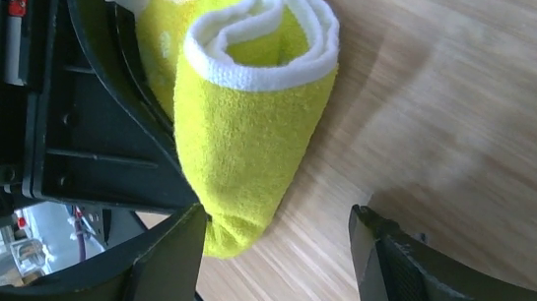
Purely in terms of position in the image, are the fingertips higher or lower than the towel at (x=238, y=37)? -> lower
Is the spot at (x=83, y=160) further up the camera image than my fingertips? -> yep
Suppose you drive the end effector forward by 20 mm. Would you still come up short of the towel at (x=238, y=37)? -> yep
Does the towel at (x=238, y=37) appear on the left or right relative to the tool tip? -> left
